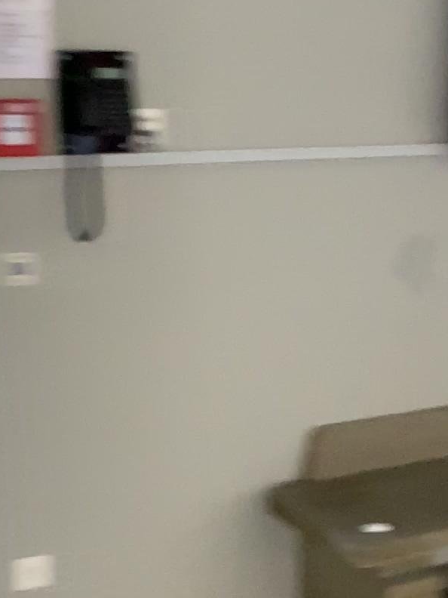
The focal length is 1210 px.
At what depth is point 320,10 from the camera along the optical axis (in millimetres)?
3362

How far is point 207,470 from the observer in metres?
3.43

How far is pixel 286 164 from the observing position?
339 cm

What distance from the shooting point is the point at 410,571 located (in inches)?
125

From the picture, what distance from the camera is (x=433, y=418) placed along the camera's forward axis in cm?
375

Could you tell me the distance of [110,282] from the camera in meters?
3.21

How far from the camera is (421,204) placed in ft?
11.9

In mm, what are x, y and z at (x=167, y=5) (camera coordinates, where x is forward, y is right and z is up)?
(3169, -144, 756)

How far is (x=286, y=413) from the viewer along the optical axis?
353 cm

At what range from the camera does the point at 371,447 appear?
3615 millimetres
